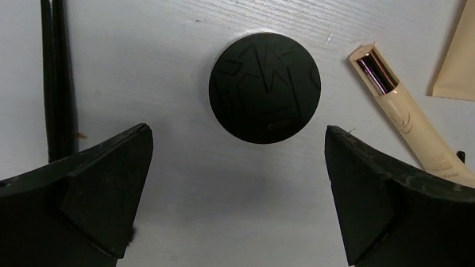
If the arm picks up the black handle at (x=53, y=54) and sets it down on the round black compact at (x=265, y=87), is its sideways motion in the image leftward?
no
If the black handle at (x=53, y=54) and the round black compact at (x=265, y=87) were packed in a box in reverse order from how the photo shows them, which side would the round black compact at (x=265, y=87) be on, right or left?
left
